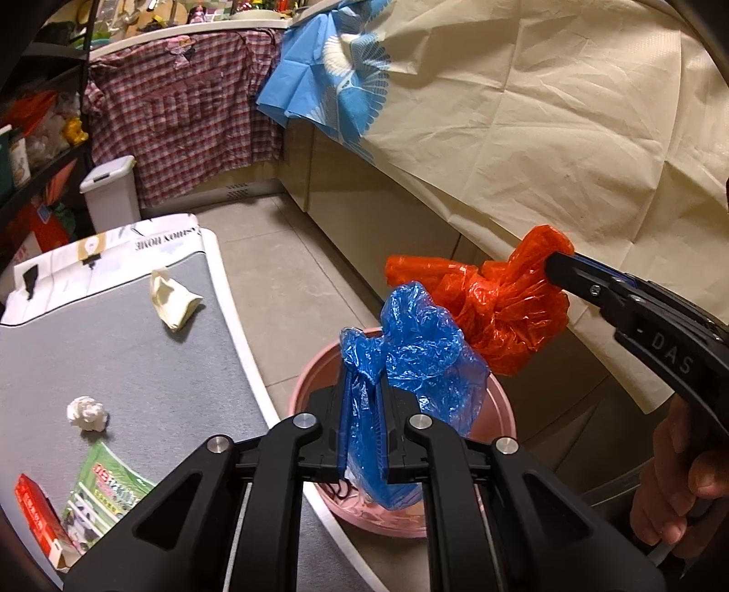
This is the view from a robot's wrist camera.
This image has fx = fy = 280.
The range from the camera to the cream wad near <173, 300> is 241 mm.
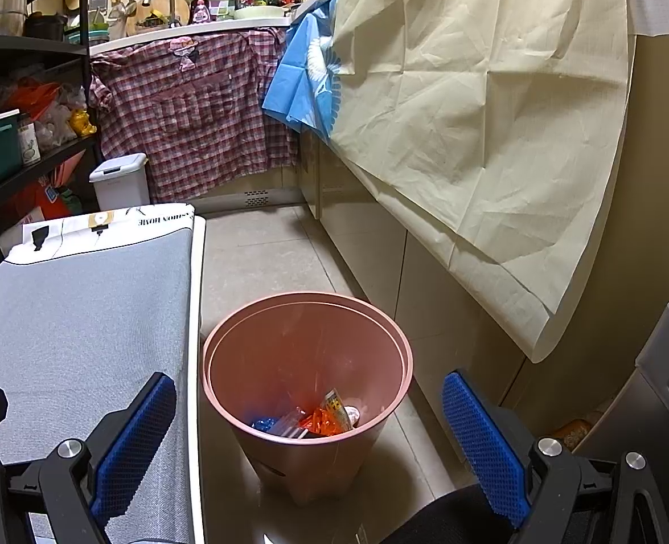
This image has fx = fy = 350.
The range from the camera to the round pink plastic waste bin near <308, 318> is 509 mm.
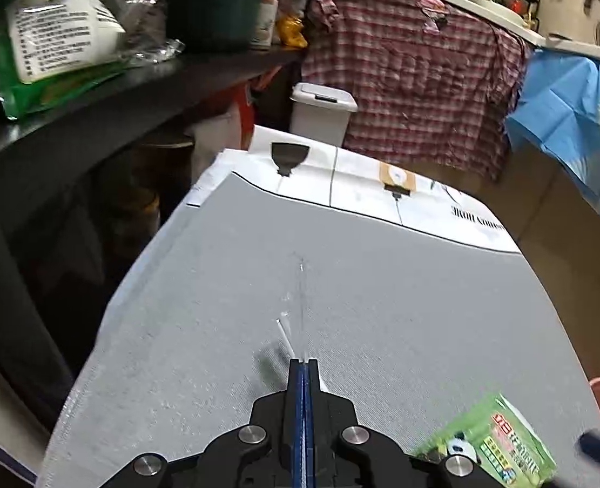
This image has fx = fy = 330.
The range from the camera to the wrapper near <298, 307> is 262 mm.
